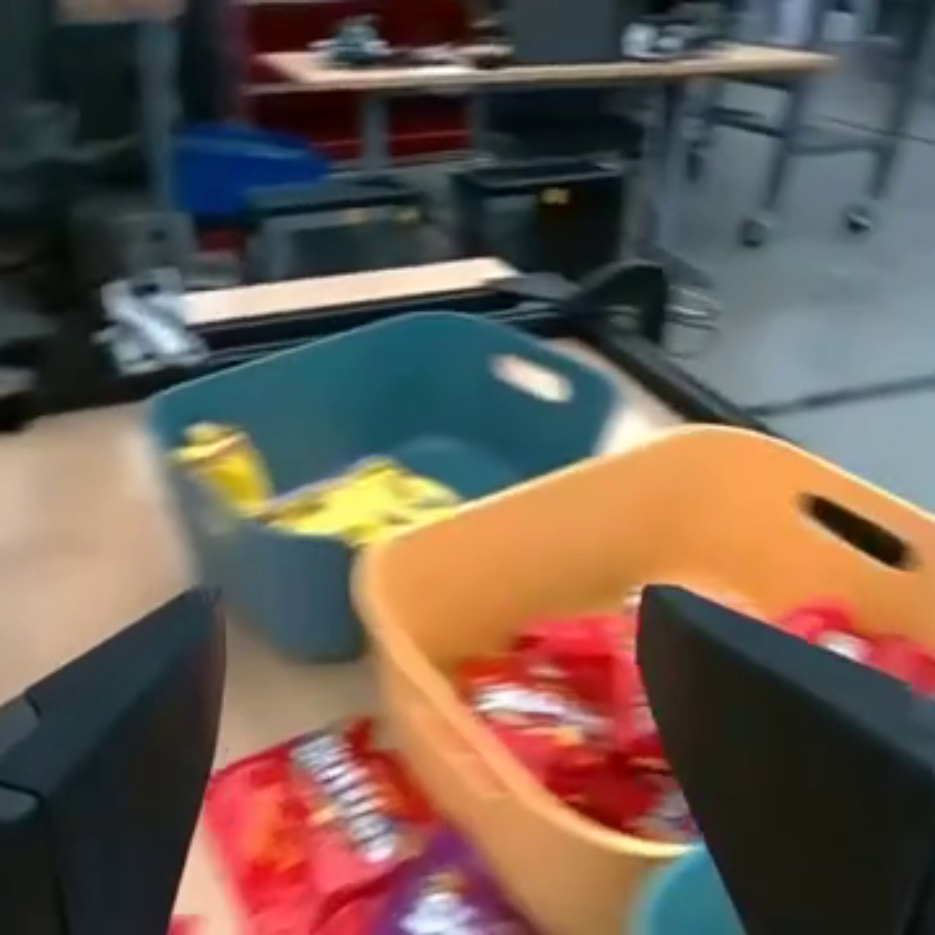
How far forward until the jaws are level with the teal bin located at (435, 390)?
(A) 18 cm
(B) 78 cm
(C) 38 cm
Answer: (C) 38 cm
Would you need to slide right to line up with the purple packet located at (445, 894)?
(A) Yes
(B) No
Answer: (A) Yes
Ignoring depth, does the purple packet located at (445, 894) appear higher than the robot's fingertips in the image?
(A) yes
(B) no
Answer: (B) no
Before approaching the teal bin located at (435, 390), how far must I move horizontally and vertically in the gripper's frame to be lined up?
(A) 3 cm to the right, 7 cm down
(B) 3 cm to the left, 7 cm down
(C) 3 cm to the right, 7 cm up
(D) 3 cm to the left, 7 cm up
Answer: (A) 3 cm to the right, 7 cm down
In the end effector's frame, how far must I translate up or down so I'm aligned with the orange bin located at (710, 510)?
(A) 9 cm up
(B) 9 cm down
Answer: (B) 9 cm down
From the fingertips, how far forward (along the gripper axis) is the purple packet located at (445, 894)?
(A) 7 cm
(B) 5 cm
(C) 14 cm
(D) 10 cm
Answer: (D) 10 cm
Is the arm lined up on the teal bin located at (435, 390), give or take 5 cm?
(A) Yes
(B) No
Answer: (B) No
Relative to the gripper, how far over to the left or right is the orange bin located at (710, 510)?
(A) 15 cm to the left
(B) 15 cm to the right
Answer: (B) 15 cm to the right
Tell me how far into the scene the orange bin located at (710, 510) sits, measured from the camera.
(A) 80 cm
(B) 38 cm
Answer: (B) 38 cm
